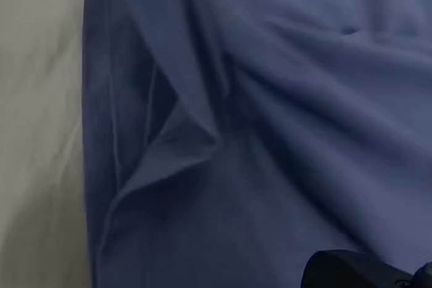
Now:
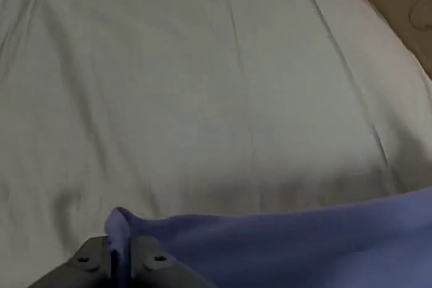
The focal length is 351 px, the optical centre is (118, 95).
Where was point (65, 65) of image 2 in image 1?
out of view
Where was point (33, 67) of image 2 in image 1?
out of view
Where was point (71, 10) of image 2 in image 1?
out of view
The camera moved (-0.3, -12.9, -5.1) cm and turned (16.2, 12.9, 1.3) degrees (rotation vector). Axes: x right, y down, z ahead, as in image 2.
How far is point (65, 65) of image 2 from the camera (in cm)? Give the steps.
Match in image 1: out of view, so can't triangulate
Depth by eye: about 35.2 cm
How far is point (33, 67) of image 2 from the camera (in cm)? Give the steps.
Match in image 1: out of view, so can't triangulate
Depth by eye: about 34.0 cm
